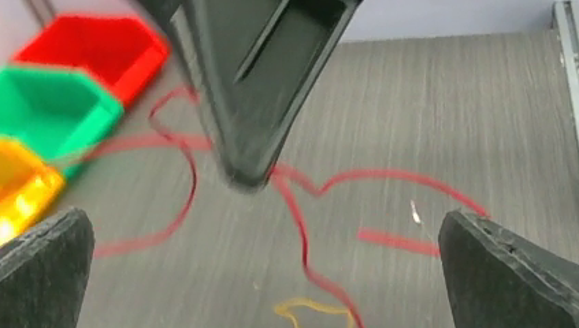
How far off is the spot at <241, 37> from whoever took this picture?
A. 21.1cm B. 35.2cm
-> A
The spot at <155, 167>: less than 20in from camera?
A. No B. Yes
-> A
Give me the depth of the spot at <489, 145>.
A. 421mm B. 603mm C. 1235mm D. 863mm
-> B
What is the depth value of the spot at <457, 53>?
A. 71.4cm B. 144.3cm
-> A
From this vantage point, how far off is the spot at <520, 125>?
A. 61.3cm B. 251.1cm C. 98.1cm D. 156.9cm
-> A
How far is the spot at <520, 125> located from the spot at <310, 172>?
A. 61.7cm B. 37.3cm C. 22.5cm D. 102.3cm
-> C
